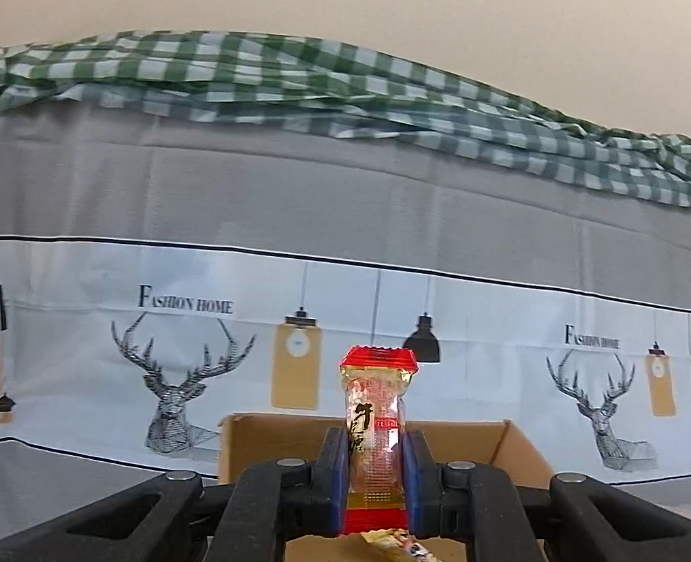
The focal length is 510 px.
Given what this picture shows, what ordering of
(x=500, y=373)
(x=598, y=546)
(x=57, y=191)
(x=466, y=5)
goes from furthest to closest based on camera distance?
(x=466, y=5)
(x=500, y=373)
(x=57, y=191)
(x=598, y=546)

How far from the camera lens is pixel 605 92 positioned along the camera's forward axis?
34.94 inches

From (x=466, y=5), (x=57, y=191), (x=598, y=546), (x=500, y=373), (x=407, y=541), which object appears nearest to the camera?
(x=598, y=546)

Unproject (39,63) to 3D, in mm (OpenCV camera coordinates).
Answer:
(-402, -289, 530)

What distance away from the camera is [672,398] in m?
0.737

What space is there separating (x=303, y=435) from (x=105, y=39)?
652 millimetres

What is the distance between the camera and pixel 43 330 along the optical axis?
58.5cm

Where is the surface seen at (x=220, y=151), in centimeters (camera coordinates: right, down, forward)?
(-16.3, -17.0, 63.5)

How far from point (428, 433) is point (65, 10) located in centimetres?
83.8

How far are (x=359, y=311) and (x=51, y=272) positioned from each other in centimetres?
42.1

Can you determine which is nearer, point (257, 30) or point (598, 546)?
point (598, 546)

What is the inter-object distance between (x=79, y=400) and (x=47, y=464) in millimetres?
121

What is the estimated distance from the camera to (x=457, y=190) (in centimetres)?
71.2

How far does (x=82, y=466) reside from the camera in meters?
0.468

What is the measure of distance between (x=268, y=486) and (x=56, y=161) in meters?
0.645

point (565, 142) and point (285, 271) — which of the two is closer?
point (285, 271)

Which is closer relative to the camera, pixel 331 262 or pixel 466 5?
pixel 331 262

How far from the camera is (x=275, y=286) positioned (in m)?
0.661

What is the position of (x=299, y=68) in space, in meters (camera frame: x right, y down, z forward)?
(-0.069, -0.305, 0.681)

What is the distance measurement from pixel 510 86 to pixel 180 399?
2.502 feet

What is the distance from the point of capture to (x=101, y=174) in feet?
1.963

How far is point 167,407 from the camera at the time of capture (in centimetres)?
59.6

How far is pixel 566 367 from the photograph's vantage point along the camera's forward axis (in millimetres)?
720
